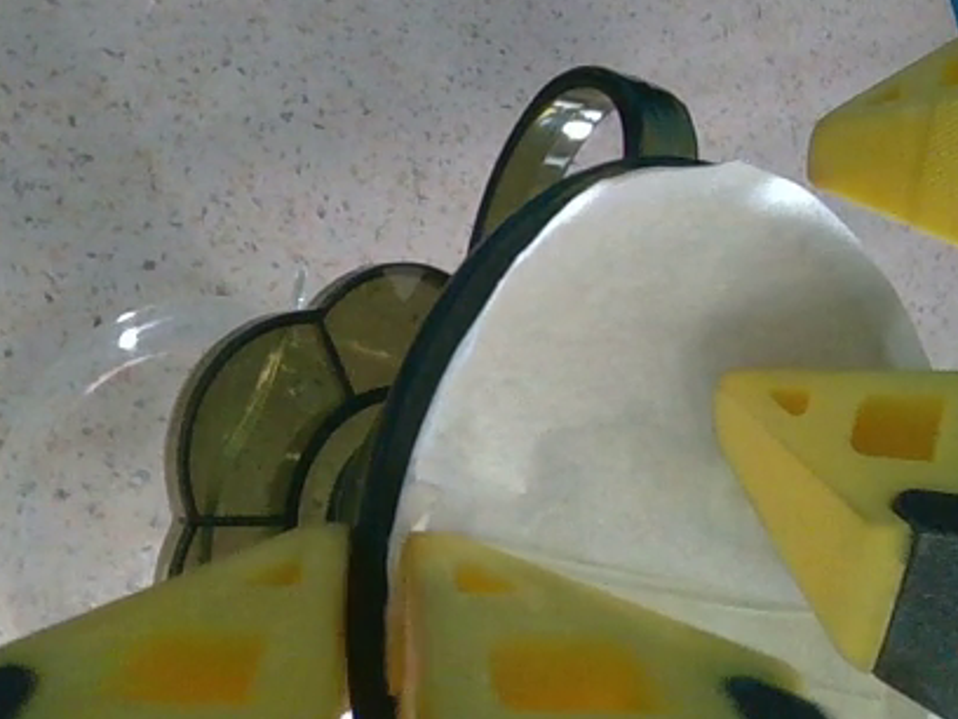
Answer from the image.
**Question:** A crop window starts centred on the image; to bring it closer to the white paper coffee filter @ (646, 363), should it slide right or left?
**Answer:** Right

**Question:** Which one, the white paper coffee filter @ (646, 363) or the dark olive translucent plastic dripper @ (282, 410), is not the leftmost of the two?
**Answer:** The white paper coffee filter

